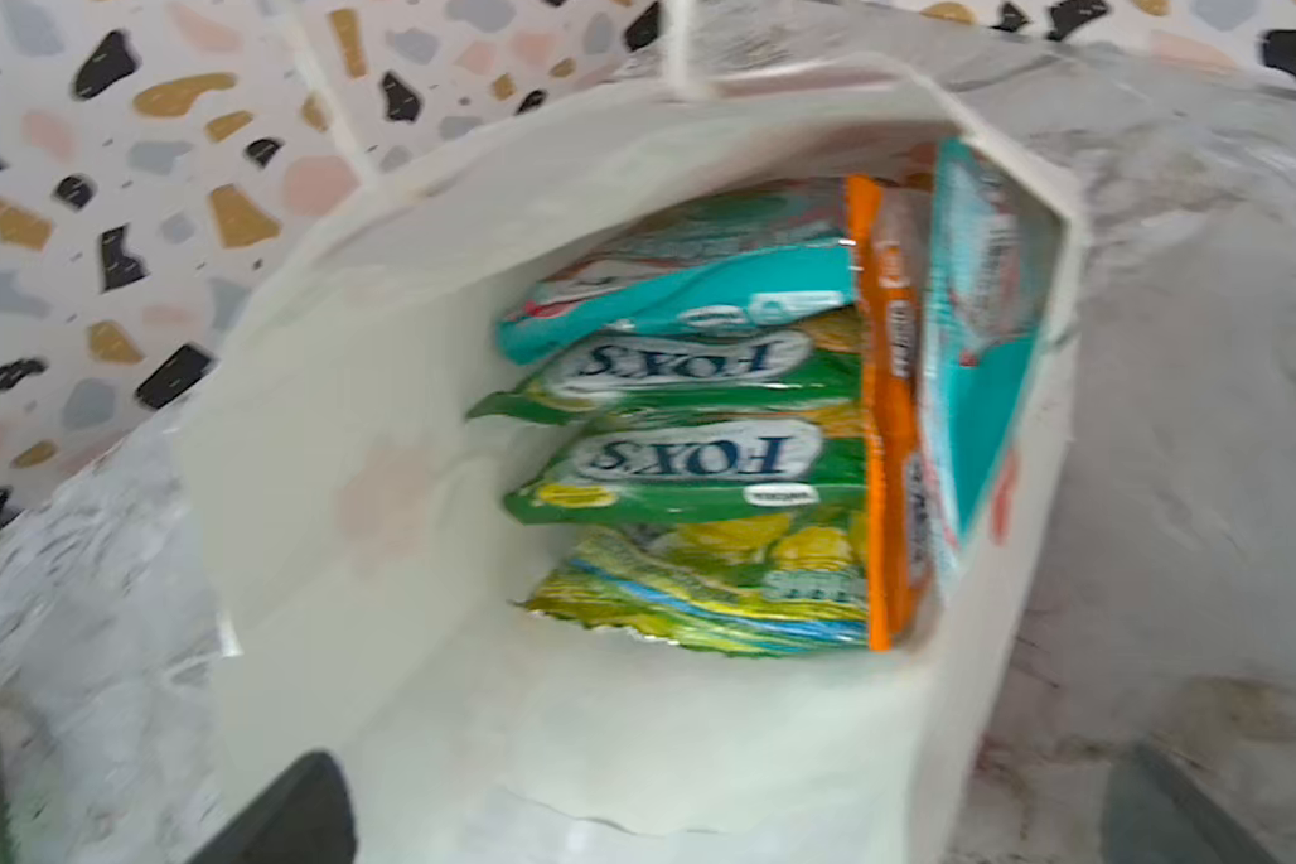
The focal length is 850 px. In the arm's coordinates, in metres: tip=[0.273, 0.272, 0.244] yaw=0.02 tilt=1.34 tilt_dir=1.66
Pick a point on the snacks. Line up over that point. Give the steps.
Snacks: at (716, 426)
Where the gripper would land: below the image
Offset right in the image ≈ -0.033 m
Offset up in the image ≈ 0.158 m
Image right, in the arm's axes = (cos(yaw), sin(yaw)) = (cos(0.02), sin(0.02)) = (1.000, 0.020)
Image up, in the arm's axes = (-sin(yaw), cos(yaw)) = (-0.020, 1.000)
Move = offset right × image right + offset up × image up = -0.033 × (1.000, 0.020) + 0.158 × (-0.020, 1.000) = (-0.036, 0.157) m
Goal = tip + move = (0.273, 0.272) + (-0.036, 0.157) = (0.237, 0.429) m
Distance to move = √((-0.036)² + 0.157²) = 0.161 m
Already lined up (within 0.02 m)? 0.161 ≥ 0.02, so no
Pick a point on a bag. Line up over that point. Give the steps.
Bag: at (649, 793)
Where the gripper would land: below the image
Offset right in the image ≈ -0.062 m
Offset up in the image ≈ 0.060 m
Image right, in the arm's axes = (cos(yaw), sin(yaw)) = (cos(0.02), sin(0.02)) = (1.000, 0.020)
Image up, in the arm's axes = (-sin(yaw), cos(yaw)) = (-0.020, 1.000)
Move = offset right × image right + offset up × image up = -0.062 × (1.000, 0.020) + 0.060 × (-0.020, 1.000) = (-0.063, 0.059) m
Goal = tip + move = (0.273, 0.272) + (-0.063, 0.059) = (0.210, 0.331) m
Distance to move = √((-0.063)² + 0.059²) = 0.086 m
Already lined up (within 0.02 m)? 0.086 ≥ 0.02, so no
